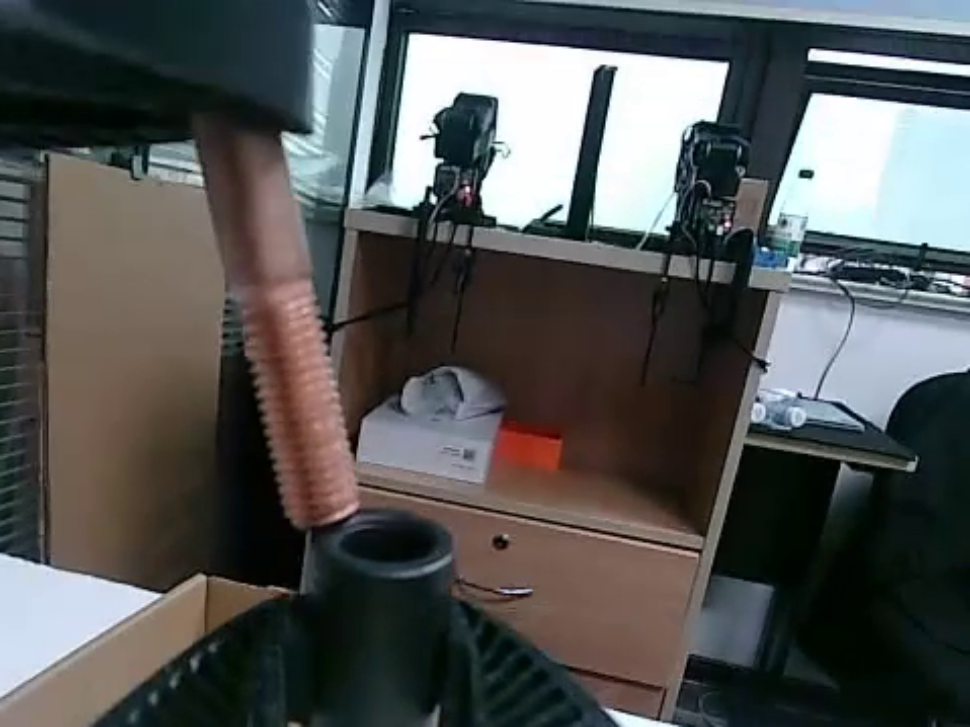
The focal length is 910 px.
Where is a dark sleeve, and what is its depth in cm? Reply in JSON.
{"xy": [377, 649], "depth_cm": 12.4}
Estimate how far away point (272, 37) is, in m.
0.110
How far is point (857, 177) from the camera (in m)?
1.973
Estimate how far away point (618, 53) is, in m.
1.898
